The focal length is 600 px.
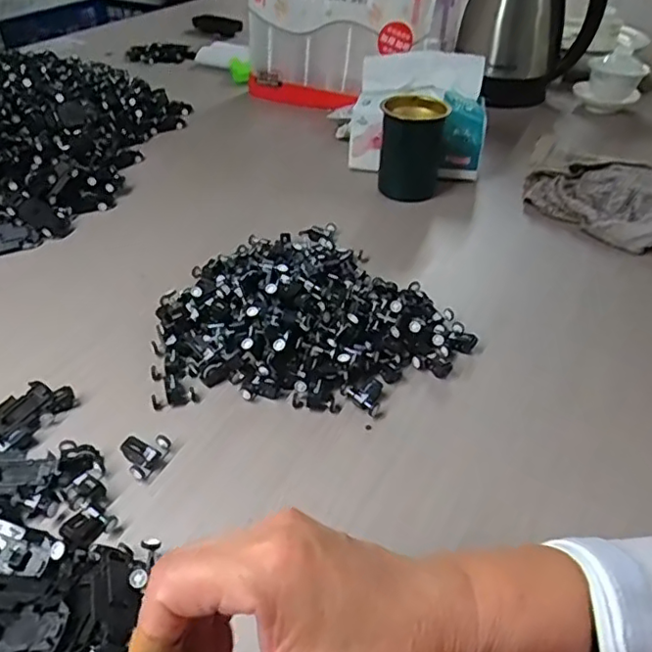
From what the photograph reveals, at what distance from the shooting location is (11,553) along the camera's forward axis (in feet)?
1.072

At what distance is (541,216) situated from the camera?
668mm

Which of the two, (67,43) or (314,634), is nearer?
(314,634)

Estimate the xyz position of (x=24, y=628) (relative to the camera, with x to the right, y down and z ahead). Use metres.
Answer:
(-0.144, 0.145, 0.288)

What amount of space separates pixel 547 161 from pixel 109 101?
57.4 cm

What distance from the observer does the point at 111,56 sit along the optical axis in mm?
1195

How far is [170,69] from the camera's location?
1094 mm

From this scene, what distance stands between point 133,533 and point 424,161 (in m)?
0.518

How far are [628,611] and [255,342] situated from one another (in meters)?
0.294

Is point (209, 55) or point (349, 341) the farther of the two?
point (209, 55)

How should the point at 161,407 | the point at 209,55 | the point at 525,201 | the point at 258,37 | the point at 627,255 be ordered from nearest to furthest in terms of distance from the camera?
the point at 161,407, the point at 627,255, the point at 525,201, the point at 258,37, the point at 209,55

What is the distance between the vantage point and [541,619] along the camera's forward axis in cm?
24.1

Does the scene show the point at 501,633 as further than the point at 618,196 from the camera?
No

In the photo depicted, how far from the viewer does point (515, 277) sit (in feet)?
2.316

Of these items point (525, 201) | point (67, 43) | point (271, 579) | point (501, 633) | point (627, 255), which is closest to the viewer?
point (271, 579)

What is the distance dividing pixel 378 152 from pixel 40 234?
38.7 cm

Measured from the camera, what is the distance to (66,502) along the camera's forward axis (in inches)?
14.71

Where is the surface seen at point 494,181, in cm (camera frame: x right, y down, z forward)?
(20.5, -17.5, 72.8)

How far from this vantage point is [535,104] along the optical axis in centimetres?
94.1

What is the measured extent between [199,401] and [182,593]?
244mm

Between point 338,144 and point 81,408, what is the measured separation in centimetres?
54.3

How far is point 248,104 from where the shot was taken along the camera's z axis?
0.968 metres

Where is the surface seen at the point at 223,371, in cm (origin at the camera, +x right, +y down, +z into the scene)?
(-7.8, 3.5, 45.8)
